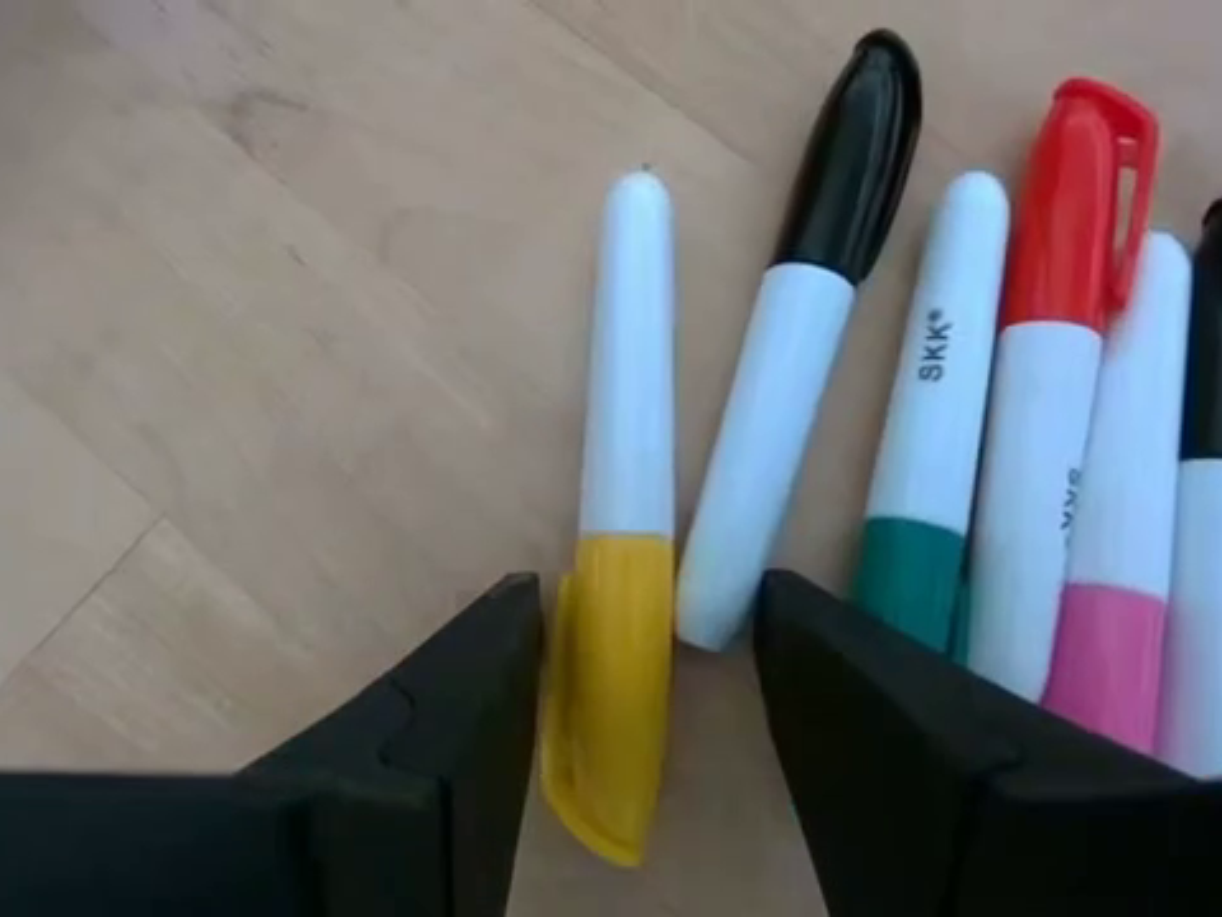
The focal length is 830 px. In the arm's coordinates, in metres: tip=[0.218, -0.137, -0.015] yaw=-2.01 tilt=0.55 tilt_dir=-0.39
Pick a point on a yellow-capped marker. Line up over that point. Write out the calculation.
Yellow-capped marker: at (609, 574)
Going straight down, the gripper lands at: (641, 605)
Offset right in the picture ≈ -0.005 m
Offset up in the picture ≈ 0.003 m
Picture right, in the arm's axes = (cos(yaw), sin(yaw)) = (cos(-2.01), sin(-2.01)) = (-0.425, -0.905)
Picture up, in the arm's axes = (-sin(yaw), cos(yaw)) = (0.905, -0.425)
Move = offset right * picture right + offset up * picture up = -0.005 * (-0.425, -0.905) + 0.003 * (0.905, -0.425) = (0.005, 0.003) m
New position = tip + move = (0.218, -0.137) + (0.005, 0.003) = (0.223, -0.134) m
Distance to move = sqrt(0.005^2 + 0.003^2) = 0.006 m
Lined up before the move (within 0.02 m)? 0.006 < 0.02, so yes
